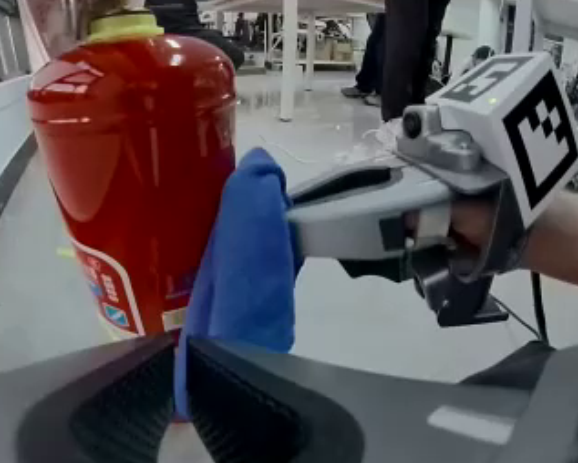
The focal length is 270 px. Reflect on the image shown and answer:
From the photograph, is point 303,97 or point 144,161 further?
point 303,97

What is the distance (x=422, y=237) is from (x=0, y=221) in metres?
0.951

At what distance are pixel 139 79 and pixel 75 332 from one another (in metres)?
0.461

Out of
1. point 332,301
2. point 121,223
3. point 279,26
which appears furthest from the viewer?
point 279,26

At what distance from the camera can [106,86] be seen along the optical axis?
3.55 inches

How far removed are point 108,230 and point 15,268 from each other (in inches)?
22.73

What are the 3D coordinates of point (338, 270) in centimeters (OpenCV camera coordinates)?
(10.4, 8.1, 61.1)

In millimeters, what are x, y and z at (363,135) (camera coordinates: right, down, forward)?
(395, -469, 1420)

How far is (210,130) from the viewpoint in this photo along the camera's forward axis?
0.131 metres

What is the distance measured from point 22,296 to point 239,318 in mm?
543

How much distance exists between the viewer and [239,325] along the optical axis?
0.139 meters

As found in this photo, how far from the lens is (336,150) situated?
1.191 metres

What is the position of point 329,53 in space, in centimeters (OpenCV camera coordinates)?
(85.2, -288.3, 428.1)

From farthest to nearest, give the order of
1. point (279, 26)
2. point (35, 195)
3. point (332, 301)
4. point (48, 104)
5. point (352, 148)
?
point (279, 26) → point (352, 148) → point (35, 195) → point (332, 301) → point (48, 104)

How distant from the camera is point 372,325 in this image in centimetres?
51.4

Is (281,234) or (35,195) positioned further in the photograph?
(35,195)

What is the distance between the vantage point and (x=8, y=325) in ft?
1.026

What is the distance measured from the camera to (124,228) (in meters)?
0.129

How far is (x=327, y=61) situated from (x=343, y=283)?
4776 millimetres

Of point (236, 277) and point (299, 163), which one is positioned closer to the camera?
point (236, 277)

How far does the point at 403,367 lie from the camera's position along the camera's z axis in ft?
1.492

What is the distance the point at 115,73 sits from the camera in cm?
9.1

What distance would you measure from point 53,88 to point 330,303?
52.9 cm
